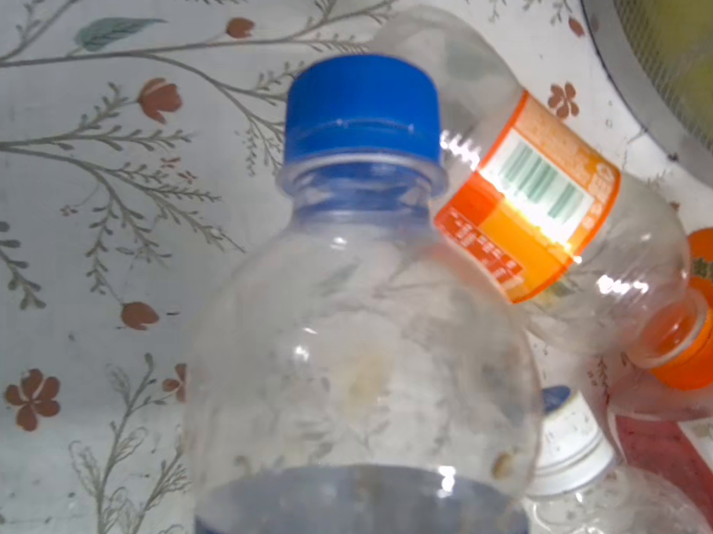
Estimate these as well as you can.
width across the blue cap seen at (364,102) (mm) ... 16
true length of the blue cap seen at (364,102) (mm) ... 26
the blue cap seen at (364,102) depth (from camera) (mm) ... 86
